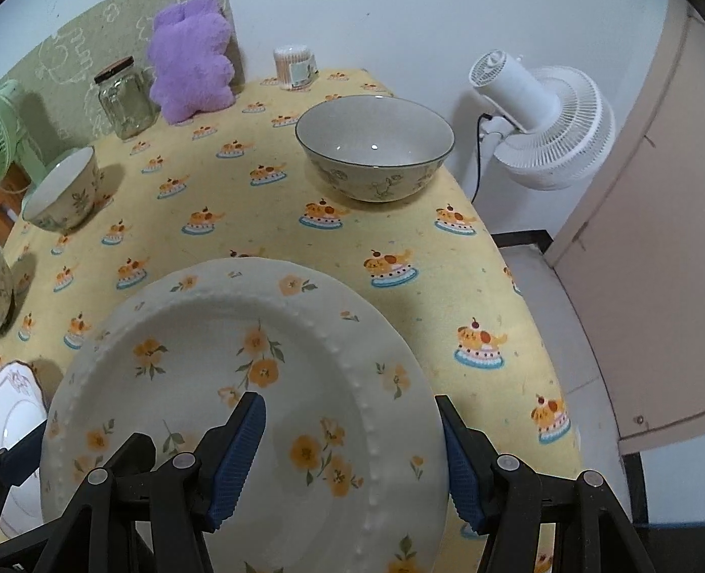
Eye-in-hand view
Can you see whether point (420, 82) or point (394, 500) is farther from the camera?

point (420, 82)

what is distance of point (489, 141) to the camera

50.7 centimetres

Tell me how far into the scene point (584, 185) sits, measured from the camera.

83.3 centimetres

